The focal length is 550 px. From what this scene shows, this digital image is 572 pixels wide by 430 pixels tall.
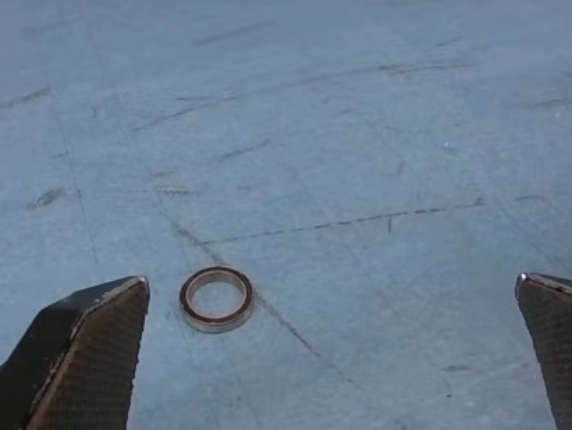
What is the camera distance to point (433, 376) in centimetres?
13.7

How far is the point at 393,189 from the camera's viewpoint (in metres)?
0.19

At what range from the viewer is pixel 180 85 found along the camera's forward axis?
23.8cm

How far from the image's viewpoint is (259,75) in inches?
9.64

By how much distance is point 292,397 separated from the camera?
0.13m

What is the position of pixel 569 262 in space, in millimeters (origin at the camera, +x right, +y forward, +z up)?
(87, 166, -15)

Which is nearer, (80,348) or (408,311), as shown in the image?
(80,348)

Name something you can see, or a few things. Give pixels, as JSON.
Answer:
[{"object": "tiny ring", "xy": [216, 299]}]

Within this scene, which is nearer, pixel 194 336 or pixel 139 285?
pixel 139 285

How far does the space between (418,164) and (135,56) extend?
14.2cm

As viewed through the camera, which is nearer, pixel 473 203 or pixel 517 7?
pixel 473 203

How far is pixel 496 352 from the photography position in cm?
14.2

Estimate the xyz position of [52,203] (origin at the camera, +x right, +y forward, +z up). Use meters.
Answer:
(-0.079, 0.183, 0.004)

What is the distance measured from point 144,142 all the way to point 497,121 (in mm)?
140

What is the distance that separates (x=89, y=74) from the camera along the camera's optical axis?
0.800 feet

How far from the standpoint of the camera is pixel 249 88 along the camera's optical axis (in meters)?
0.24

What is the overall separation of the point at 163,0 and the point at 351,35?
0.11m

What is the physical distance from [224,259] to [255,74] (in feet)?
0.36
